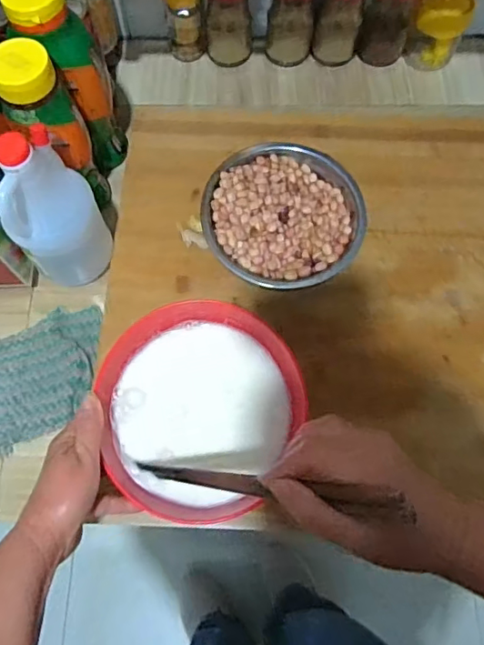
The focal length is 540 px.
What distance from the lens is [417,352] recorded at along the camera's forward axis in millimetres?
550

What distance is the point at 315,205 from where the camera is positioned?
0.56 metres

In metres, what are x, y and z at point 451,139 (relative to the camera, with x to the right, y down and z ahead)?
(0.245, -0.217, 0.621)

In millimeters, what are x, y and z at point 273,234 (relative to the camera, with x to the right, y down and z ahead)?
(32, -93, 547)

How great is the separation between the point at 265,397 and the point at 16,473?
25.1cm

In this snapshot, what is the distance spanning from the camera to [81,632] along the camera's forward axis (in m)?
1.09

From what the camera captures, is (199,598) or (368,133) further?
(199,598)

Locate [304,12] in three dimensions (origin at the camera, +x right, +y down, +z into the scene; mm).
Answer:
(74, -367, 592)

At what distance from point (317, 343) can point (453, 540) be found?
0.24 meters

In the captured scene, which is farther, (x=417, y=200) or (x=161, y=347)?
(x=417, y=200)

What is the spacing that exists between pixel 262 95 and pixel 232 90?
0.04 m

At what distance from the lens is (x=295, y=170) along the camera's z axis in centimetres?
56.9

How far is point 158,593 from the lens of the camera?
43.57 inches

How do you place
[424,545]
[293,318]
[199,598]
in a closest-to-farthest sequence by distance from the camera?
[424,545] < [293,318] < [199,598]

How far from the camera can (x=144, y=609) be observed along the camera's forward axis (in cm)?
110.2

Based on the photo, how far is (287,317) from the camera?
1.838 ft

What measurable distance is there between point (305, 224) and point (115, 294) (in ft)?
0.69

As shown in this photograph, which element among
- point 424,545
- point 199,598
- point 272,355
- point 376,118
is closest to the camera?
point 424,545

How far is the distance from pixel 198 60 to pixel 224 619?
943 millimetres

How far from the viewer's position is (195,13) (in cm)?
60.0

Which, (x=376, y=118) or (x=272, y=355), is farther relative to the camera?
(x=376, y=118)

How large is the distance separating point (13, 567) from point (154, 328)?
0.21 metres

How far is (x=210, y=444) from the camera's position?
47.5 centimetres
